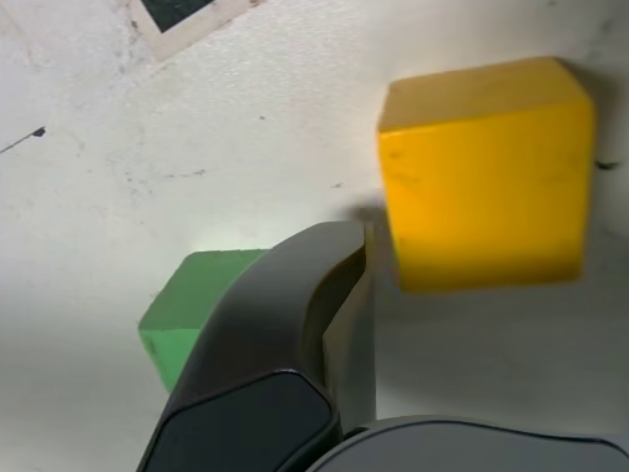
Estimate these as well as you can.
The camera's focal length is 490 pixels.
Width of the yellow cube please. [cm] No need to be exact. Reply in plain English.
4 centimetres or so.
What depth does the camera see the yellow cube at? [cm] No need to be exact. Reply in plain English.
10 centimetres, roughly.
